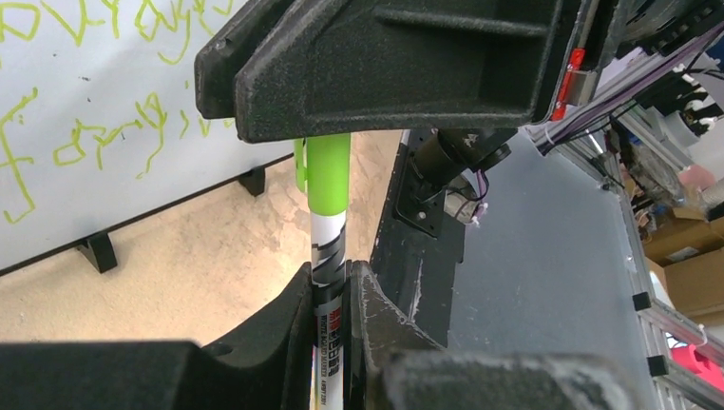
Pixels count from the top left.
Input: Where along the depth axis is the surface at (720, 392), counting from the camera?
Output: about 66.4 cm
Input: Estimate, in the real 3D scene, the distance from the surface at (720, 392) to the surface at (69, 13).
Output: about 95.0 cm
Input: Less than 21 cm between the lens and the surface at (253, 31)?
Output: yep
